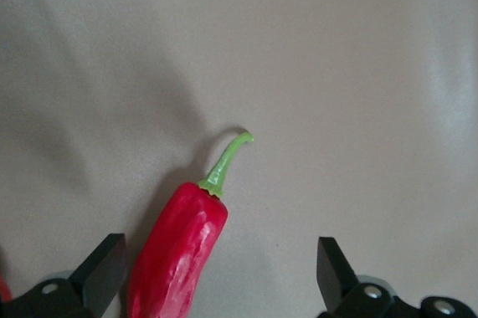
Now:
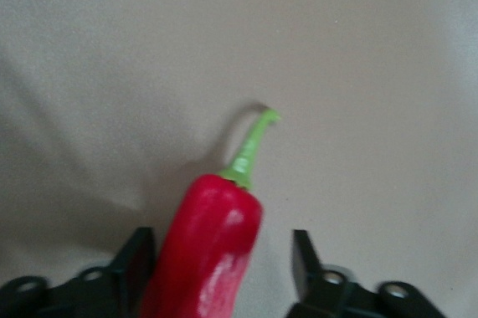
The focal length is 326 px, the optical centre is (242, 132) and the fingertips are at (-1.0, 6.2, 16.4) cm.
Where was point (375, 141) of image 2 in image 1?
[350, 169]
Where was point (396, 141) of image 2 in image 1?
[370, 171]
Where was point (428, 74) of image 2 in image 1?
[406, 118]
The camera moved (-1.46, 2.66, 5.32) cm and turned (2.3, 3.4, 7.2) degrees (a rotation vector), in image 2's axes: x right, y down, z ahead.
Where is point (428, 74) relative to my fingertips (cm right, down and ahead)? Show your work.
In image 1: (406, 118)
Lens distortion: small
Corrected for the turn = (406, 118) rotated by (-2.3, -3.4, -7.2) degrees = (380, 113)
Parallax in x = 380 - 428 = -48 px
Pixels from centre = 380 - 242 = 138 px
Depth = (focal length × move right - pixels from centre × move ahead) / parallax = (326 × (-1.46) - 138 × 5.32) / (-48) = (-475.96 - 734.16) / (-48) = -1210.12 / (-48) = 25.2 cm
Right of the camera = (x - centre x) × depth / focal length = (428 - 242) × 25.2 / 326 = 14.4 cm
Down from the camera = (y - centre y) × depth / focal length = (74 - 132) × 25.2 / 326 = -4.5 cm
From the fingertips = (right, down, depth) - fingertips = (14.4, -4.5, 25.2) - (-1.0, 6.2, 16.4) = (15.4, -10.7, 8.8) cm
Would the fingertips close on that exact spot? no
